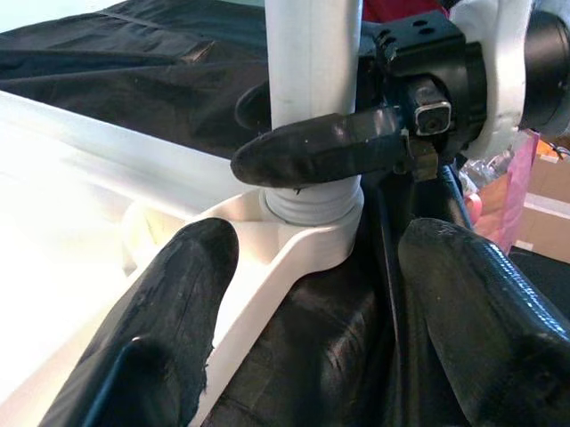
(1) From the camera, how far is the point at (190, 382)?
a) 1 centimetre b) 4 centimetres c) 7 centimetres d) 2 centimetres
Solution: c) 7 centimetres
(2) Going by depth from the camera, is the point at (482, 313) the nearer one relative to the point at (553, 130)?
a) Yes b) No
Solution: a) Yes
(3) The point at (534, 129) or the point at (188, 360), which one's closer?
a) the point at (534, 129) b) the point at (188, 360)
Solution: b) the point at (188, 360)
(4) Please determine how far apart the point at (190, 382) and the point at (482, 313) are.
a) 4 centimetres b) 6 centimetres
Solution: b) 6 centimetres
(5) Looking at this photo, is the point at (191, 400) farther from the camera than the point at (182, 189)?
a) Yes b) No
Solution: b) No
